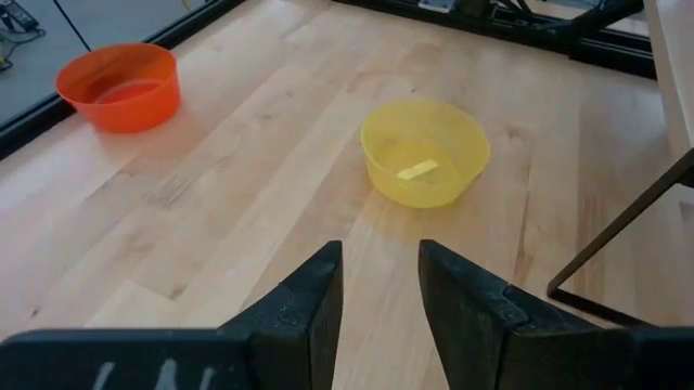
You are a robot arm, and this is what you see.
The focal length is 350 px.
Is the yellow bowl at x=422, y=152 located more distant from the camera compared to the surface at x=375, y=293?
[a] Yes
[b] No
a
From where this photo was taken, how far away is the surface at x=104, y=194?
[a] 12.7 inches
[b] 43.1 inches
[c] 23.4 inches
a
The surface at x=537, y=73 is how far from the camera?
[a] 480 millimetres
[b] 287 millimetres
a
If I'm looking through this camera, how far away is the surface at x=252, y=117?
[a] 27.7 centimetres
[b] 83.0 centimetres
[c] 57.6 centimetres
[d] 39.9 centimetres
d
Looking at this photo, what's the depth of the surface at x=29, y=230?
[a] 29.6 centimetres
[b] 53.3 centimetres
a
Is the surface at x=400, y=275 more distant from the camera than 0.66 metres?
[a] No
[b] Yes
a
